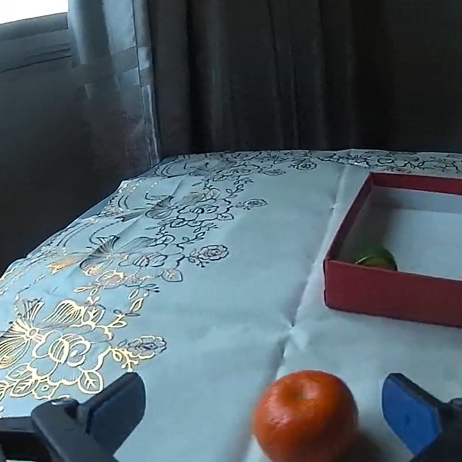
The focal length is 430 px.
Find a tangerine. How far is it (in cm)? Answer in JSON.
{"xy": [304, 421], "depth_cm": 16.2}
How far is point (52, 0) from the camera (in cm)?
62.3
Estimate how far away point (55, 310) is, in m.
0.298
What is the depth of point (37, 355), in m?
0.254
